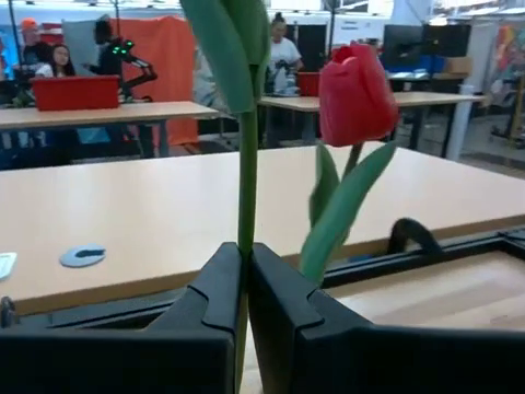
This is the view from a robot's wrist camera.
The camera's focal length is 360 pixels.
the red tulip at (359, 113) overall length = 1.8 inches
the red tulip at (359, 113) width, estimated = 1.2 inches
